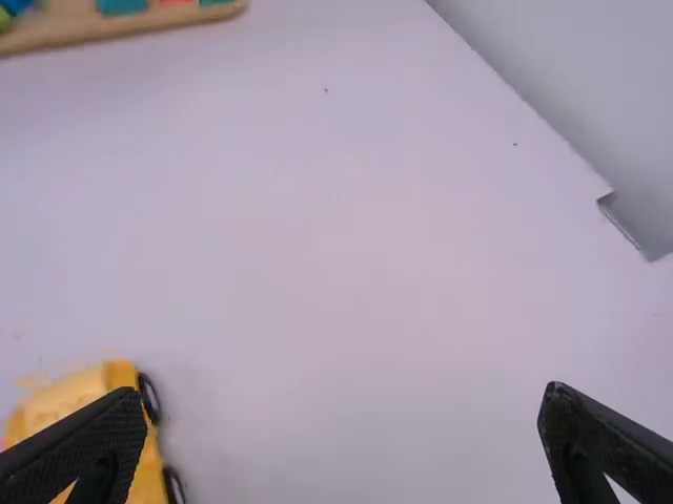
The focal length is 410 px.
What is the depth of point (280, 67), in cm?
36.9
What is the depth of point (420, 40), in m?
0.423
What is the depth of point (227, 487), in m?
0.206
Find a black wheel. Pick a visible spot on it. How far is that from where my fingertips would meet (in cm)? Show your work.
Where the fingertips would meet: pixel (340, 407), depth ~ 9.5 cm
Black wheel: pixel (148, 393), depth ~ 20.5 cm
Ahead = object depth - fingertip depth = 20.5 - 9.5 = 11.0 cm
Right of the fingertips ~ -9.5 cm
Down from the fingertips ~ 3.4 cm
Distance = sqrt(ahead**2 + right**2 + down**2) = sqrt(11.0**2 + (-9.5)**2 + 3.4**2) = 14.9 cm
